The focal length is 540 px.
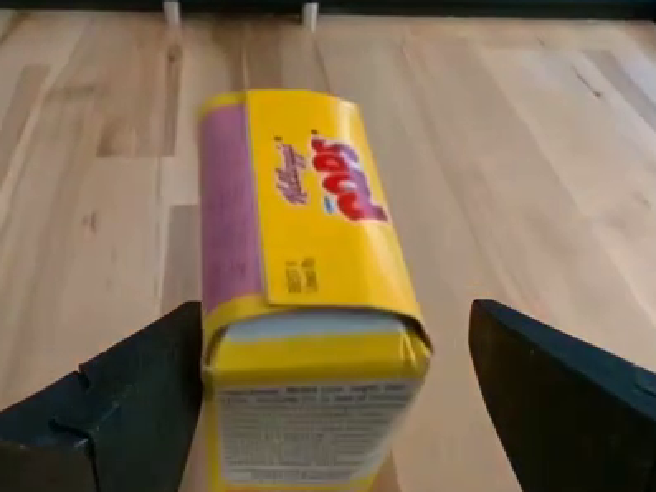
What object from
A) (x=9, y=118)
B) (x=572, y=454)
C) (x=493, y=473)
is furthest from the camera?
(x=9, y=118)

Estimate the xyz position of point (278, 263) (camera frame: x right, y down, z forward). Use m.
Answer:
(-0.008, 0.003, 0.090)

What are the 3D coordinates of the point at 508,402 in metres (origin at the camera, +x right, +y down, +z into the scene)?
(0.030, 0.026, 0.093)

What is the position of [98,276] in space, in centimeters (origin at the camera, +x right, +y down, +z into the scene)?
(-10.4, 1.4, 23.7)

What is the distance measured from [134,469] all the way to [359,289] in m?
0.042

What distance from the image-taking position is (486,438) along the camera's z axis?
0.686 ft

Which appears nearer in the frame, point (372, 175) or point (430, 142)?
point (372, 175)

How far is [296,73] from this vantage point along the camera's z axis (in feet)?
1.213

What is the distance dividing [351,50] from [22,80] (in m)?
0.230

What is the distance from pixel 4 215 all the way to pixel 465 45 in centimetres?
34.7

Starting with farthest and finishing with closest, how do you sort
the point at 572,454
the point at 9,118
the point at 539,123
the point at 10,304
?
the point at 539,123 → the point at 9,118 → the point at 10,304 → the point at 572,454

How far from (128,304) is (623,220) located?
26.2 cm

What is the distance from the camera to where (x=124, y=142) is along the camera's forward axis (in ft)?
0.988

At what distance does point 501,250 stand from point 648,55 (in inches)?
11.20

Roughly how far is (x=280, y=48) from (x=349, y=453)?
0.340 meters

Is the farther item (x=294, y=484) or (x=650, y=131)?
(x=650, y=131)

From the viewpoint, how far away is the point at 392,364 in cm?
8.9

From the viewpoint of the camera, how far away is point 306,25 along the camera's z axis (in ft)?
1.366

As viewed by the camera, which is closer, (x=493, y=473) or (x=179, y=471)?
(x=179, y=471)

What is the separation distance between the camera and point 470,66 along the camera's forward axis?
401mm

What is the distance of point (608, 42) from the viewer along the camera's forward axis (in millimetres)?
451

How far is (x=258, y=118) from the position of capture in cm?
11.5

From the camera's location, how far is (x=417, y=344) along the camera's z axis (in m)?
0.090
